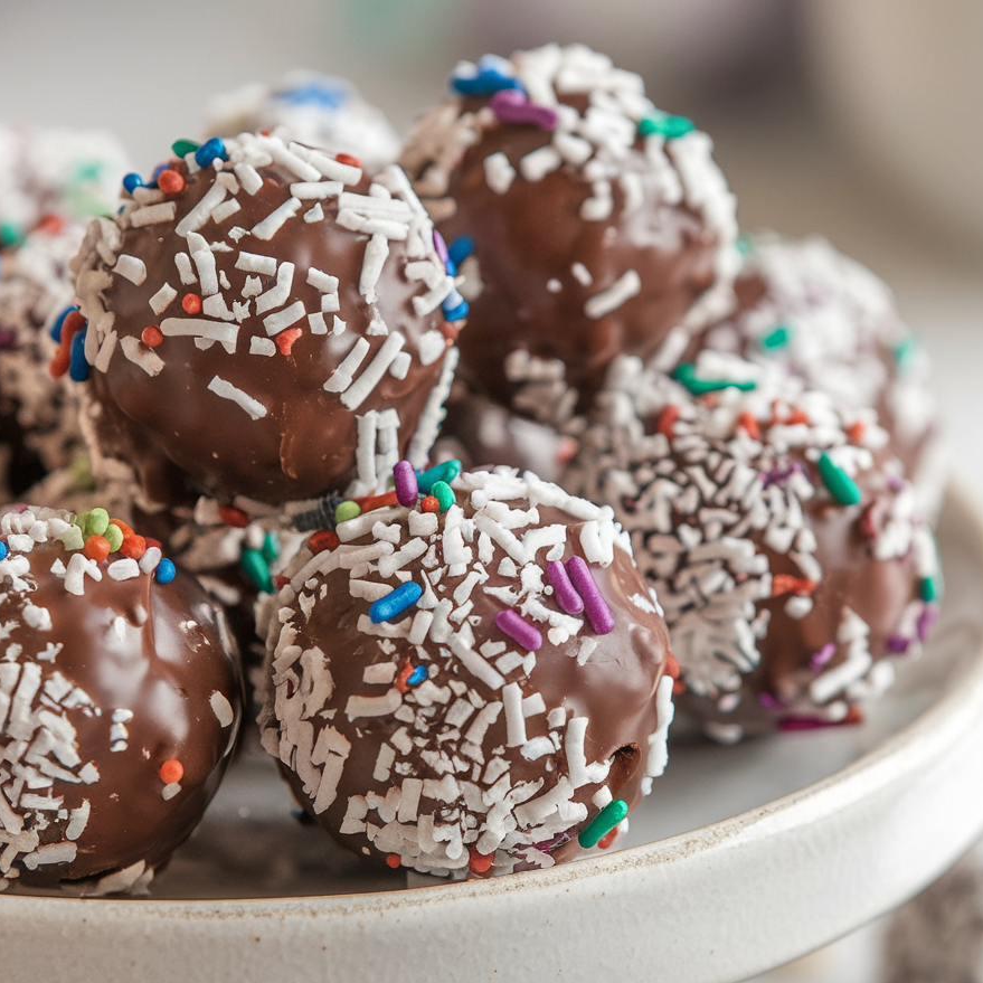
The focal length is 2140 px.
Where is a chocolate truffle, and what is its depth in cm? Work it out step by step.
Pixel: (471, 678)
Opposite edges: (265, 733), (663, 626)
Apparent size = √((663 − 265)² + (733 − 626)²) = 412 px
Actual size ≈ 3.1 cm
Depth = focal length × actual size / apparent size = 2140 × 3.1 / 412 = 16.1 cm
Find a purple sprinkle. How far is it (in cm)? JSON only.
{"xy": [591, 595], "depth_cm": 15.9}
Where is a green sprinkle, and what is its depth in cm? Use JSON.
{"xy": [707, 383], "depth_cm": 19.0}
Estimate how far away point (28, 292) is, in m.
0.20
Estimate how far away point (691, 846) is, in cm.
16.1
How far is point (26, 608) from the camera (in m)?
0.15
